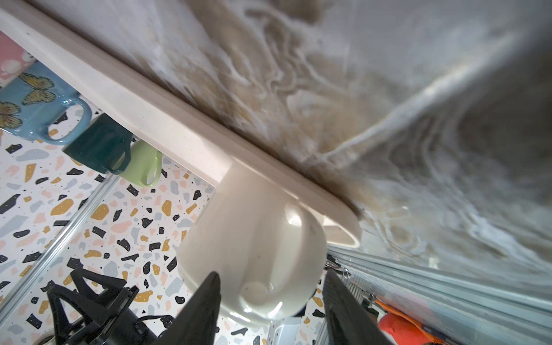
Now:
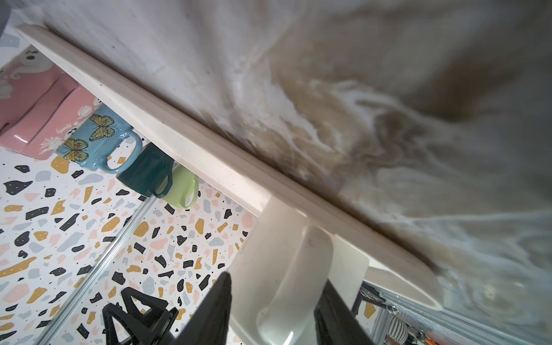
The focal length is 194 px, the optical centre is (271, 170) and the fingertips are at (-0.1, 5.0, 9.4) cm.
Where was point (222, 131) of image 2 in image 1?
[161, 80]
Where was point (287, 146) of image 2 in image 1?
[217, 87]
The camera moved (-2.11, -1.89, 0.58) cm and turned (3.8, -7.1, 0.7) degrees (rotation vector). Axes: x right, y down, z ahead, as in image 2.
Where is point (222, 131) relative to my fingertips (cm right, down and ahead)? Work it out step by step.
Same point in image 1: (161, 80)
Lens distortion: small
With the camera's turn undone = (161, 80) rotated by (-3.8, 7.1, -0.7) degrees = (192, 101)
Shift in x = 192 - 222 = -30 px
Pixels from centre = 192 - 271 = -79 px
Depth = (focal length * move right - pixels from centre * move ahead) / shift = (194 * (-2.11) - (-79) * 0.58) / (-30) = (-409.34 - (-45.82)) / (-30) = -363.52 / (-30) = 12.1 cm
Right of the camera = (x - centre x) * depth / focal length = (222 - 271) * 12.1 / 194 = -3.1 cm
Down from the camera = (y - centre y) * depth / focal length = (131 - 170) * 12.1 / 194 = -2.4 cm
Offset = (right, down, depth) - fingertips = (-3.1, -2.4, 12.1) - (-0.1, 5.0, 9.4) = (-3.0, -7.4, 2.7) cm
Would the fingertips close on that exact spot? no
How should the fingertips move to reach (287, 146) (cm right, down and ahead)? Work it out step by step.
Same point in image 1: (217, 87)
Lens distortion: small
With the camera's turn undone = (217, 87) rotated by (-3.8, 7.1, -0.7) degrees = (242, 104)
Shift in x = 242 - 287 = -45 px
Pixels from centre = 242 - 271 = -29 px
Depth = (focal length * move right - pixels from centre * move ahead) / shift = (194 * (-2.11) - (-29) * 0.58) / (-45) = (-409.34 - (-16.82)) / (-45) = -392.52 / (-45) = 8.7 cm
Right of the camera = (x - centre x) * depth / focal length = (287 - 271) * 8.7 / 194 = 0.7 cm
Down from the camera = (y - centre y) * depth / focal length = (146 - 170) * 8.7 / 194 = -1.1 cm
Offset = (right, down, depth) - fingertips = (0.7, -1.1, 8.7) - (-0.1, 5.0, 9.4) = (0.8, -6.1, -0.7) cm
Would the fingertips close on that exact spot? no
